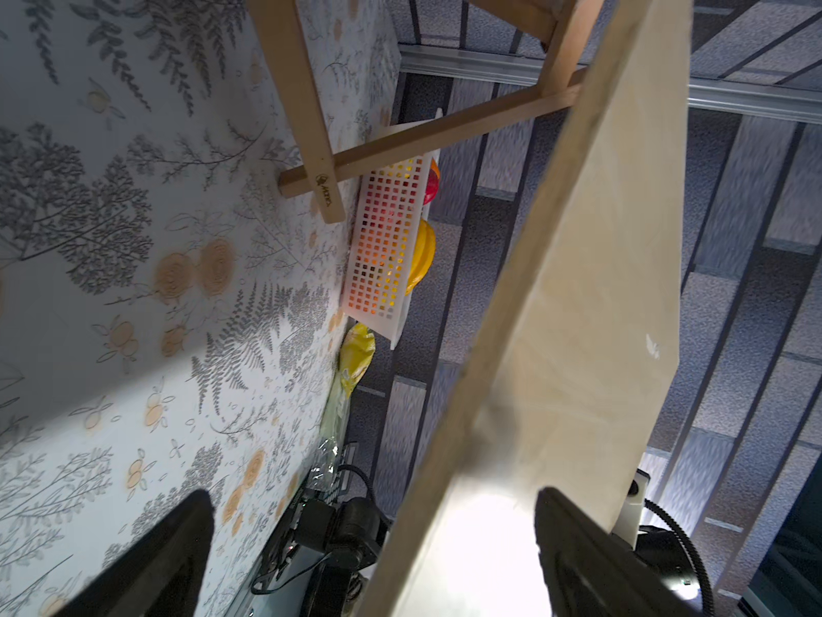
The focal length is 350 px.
The distance from the fingertips to the bare wooden easel at pixel (562, 31) is 0.286 meters.
